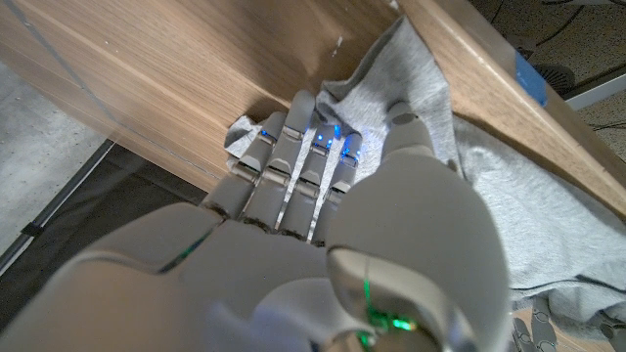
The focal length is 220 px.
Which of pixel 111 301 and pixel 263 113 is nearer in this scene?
pixel 111 301

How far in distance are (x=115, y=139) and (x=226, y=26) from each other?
25.51 inches

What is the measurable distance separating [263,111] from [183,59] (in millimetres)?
80

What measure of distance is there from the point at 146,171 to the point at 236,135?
58.6 centimetres

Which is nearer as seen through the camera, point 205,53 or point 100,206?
point 205,53

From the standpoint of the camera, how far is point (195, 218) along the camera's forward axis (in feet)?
0.232

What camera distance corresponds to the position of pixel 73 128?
23.67 inches

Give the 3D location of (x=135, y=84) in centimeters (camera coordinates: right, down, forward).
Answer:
(-21.8, -11.3, 27.3)

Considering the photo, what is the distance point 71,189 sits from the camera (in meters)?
0.590

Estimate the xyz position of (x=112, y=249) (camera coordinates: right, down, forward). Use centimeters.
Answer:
(-5.0, 1.6, 5.5)

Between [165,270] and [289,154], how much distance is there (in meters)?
0.078

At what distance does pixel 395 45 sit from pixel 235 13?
3.94 inches

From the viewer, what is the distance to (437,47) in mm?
106

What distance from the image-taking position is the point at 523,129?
0.122 metres

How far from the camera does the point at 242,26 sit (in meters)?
0.142

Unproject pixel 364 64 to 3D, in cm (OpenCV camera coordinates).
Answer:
(3.0, -5.9, 11.8)

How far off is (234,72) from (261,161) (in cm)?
10.6

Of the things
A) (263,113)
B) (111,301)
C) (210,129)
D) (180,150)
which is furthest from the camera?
(180,150)

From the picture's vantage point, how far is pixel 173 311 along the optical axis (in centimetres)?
4.8

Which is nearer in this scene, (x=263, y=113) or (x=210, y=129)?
(x=263, y=113)

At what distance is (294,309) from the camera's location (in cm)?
5.2

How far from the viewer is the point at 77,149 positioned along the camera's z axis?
611 mm

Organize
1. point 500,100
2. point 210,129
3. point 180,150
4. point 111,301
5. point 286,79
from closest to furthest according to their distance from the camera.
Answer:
point 111,301, point 500,100, point 286,79, point 210,129, point 180,150
